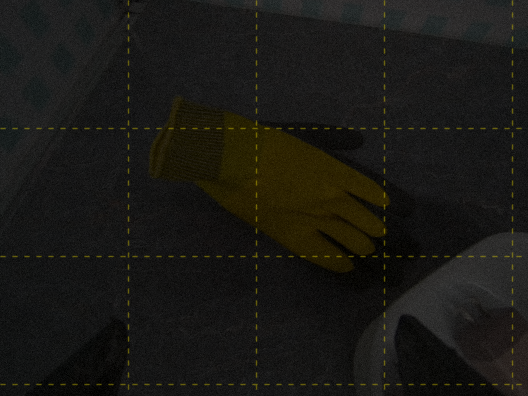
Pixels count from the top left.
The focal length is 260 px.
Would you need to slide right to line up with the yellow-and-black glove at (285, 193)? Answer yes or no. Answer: yes
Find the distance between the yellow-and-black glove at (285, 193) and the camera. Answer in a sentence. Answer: The depth at the yellow-and-black glove at (285, 193) is 22.7cm.
